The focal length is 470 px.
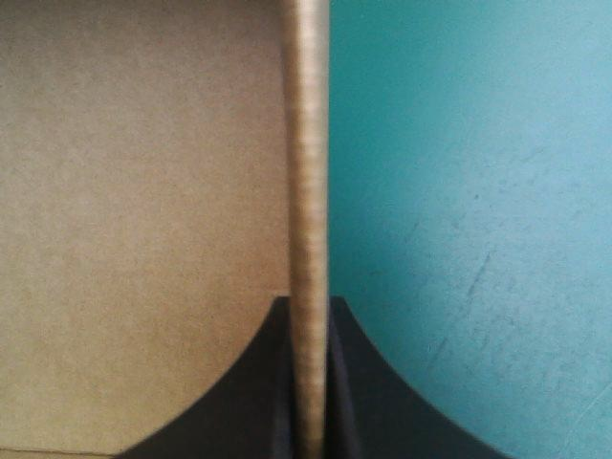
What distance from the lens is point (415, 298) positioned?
29.1 cm

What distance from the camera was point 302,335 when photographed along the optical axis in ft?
0.296

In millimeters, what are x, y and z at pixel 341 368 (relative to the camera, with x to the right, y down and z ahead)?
(7, 29, 85)

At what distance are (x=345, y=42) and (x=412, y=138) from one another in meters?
0.102

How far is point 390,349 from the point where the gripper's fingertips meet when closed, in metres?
0.180

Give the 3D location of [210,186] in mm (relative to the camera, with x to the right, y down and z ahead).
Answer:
(-35, -8, 174)

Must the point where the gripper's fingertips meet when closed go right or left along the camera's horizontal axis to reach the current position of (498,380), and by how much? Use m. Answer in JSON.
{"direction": "right", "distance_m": 0.106}

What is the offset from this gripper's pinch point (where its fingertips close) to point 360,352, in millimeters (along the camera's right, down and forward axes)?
(9, -4, -31)

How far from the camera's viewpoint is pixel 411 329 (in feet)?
0.939

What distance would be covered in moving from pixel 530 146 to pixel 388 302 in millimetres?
132

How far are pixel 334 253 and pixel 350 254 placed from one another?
1.1 cm

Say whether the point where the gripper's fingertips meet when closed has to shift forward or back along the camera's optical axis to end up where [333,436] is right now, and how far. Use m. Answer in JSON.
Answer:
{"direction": "back", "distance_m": 0.040}

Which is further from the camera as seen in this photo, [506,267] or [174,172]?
[506,267]

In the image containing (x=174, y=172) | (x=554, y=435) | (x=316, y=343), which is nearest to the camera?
(x=316, y=343)

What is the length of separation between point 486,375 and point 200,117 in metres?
0.211

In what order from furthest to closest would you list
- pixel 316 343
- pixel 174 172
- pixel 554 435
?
pixel 554 435 → pixel 174 172 → pixel 316 343

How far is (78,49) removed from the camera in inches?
6.76

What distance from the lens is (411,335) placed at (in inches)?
11.23

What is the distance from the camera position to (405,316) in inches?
11.41

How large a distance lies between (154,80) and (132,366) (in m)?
0.112

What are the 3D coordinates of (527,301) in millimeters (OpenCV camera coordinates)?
(127, 54, 272)

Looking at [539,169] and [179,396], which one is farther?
[539,169]

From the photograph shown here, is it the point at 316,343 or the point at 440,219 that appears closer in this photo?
the point at 316,343

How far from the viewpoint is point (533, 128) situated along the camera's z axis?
30.1cm

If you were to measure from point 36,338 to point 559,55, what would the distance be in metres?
0.335

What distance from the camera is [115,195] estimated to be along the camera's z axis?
180mm

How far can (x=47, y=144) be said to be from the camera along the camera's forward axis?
0.179 m
